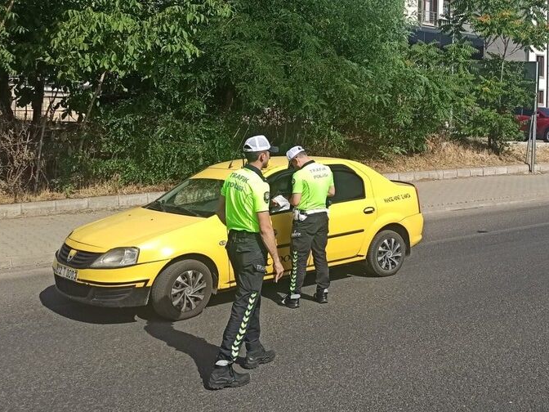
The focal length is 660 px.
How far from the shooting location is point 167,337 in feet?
17.5

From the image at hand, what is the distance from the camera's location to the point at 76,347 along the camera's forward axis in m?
5.11

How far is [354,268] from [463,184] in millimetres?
9527

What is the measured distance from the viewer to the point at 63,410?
3.95 metres

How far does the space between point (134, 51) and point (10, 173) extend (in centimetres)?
380

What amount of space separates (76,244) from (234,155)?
7466 mm

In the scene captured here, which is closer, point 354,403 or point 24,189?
point 354,403

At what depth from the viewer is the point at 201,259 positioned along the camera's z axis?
5.88m

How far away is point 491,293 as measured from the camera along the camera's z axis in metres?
6.63

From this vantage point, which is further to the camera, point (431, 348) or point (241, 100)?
point (241, 100)

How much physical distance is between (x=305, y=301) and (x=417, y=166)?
39.7ft

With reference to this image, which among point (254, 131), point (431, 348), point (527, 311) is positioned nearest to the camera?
point (431, 348)

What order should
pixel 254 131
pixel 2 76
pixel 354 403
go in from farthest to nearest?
pixel 254 131, pixel 2 76, pixel 354 403

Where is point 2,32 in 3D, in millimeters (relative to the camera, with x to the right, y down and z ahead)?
(-4008, -2561, 9660)

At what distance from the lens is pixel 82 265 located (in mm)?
5658

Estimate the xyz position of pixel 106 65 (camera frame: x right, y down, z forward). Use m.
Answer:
(-2.47, -2.06, 9.67)

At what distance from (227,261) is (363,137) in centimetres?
1144

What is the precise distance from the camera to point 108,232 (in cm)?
596

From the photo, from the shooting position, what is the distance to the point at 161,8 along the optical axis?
1089 cm

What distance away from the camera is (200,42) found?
462 inches

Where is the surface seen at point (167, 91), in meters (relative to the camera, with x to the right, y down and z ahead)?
(-2.02, -2.16, 12.45)

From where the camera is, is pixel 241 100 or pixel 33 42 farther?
pixel 241 100

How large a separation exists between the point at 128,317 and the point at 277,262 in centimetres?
207
